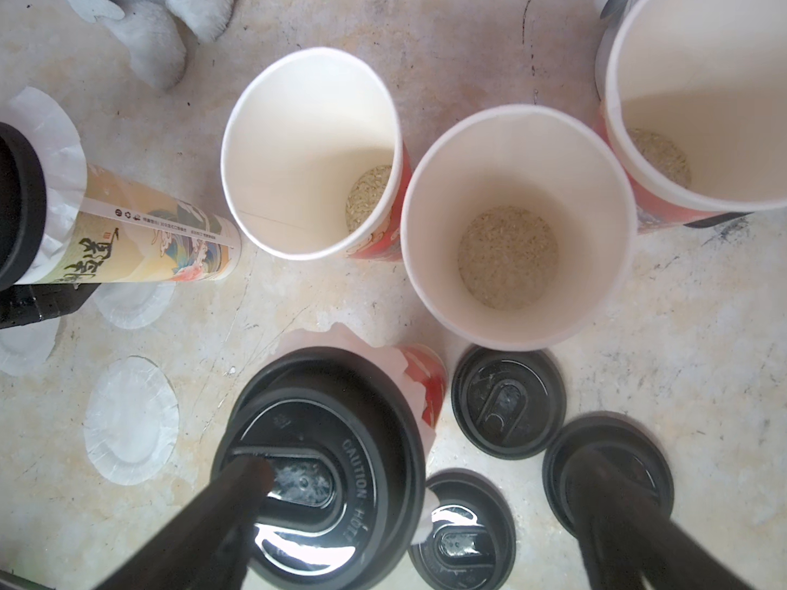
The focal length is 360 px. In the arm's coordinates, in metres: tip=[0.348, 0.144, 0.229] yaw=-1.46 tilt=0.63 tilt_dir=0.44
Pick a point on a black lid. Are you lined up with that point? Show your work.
Black lid: pixel (507, 387)
Spot straight below the gripper: (470, 383)
Offset right in the image ~ 0.028 m
Offset up in the image ~ -0.002 m
Image right, in the arm's axes = (cos(yaw), sin(yaw)) = (cos(-1.46), sin(-1.46)) = (0.111, -0.994)
Image up, in the arm's axes = (-sin(yaw), cos(yaw)) = (0.994, 0.111)
Move = offset right * image right + offset up * image up = 0.028 * (0.111, -0.994) + (-0.002) * (0.994, 0.111) = (0.001, -0.028) m
Target = tip + move = (0.348, 0.144) + (0.001, -0.028) = (0.349, 0.116) m
Distance to move = sqrt(0.001**2 + (-0.028)**2) = 0.028 m
Lined up (within 0.02 m)? 0.028 >= 0.02, so no
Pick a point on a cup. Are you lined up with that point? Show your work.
Cup: pixel (522, 148)
Spot straight below the gripper: (470, 383)
Offset right in the image ~ 0.034 m
Offset up in the image ~ 0.112 m
Image right, in the arm's axes = (cos(yaw), sin(yaw)) = (cos(-1.46), sin(-1.46)) = (0.111, -0.994)
Image up, in the arm's axes = (-sin(yaw), cos(yaw)) = (0.994, 0.111)
Move = offset right * image right + offset up * image up = 0.034 * (0.111, -0.994) + 0.112 * (0.994, 0.111) = (0.115, -0.021) m
Target = tip + move = (0.348, 0.144) + (0.115, -0.021) = (0.463, 0.123) m
Distance to move = sqrt(0.115**2 + (-0.021)**2) = 0.117 m
Lined up (within 0.02 m)? 0.117 >= 0.02, so no
